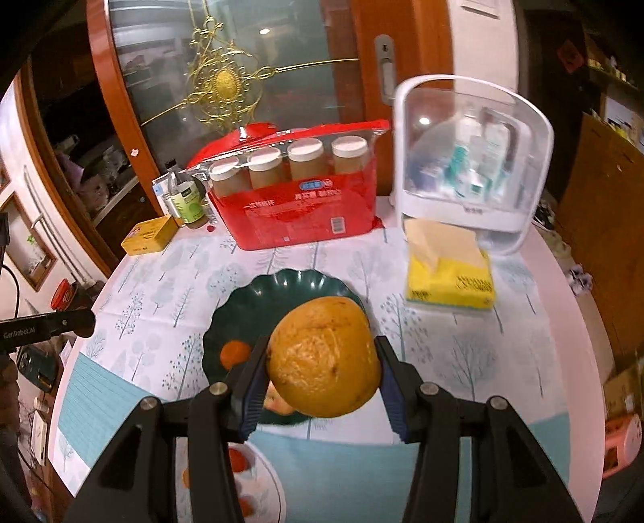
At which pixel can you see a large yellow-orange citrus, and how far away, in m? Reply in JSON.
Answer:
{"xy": [324, 356], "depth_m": 0.090}

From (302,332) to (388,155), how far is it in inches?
19.91

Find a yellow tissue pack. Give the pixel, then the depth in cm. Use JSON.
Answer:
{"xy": [449, 268], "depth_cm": 30.5}

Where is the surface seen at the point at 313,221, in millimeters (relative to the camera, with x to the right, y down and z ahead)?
(-16, -99, 431)

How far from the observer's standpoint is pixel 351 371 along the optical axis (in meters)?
0.089

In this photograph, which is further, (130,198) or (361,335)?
(130,198)

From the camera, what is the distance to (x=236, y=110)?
45.7cm

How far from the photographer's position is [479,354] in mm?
281

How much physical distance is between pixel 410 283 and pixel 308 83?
18.54 inches

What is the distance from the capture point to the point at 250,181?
370 millimetres

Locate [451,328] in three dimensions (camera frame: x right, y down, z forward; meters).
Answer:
(0.186, 0.074, 0.316)

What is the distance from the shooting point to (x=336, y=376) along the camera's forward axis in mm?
87

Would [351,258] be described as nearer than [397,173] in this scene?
No

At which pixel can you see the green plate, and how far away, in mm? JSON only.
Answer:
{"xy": [282, 288], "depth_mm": 396}

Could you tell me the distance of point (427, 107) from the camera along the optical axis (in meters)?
0.285

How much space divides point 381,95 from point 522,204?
34.7 centimetres

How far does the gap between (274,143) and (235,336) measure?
0.995 ft

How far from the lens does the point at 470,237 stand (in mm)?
336

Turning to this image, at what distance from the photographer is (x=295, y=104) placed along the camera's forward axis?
18.02 inches

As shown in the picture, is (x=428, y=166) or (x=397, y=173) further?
(x=428, y=166)
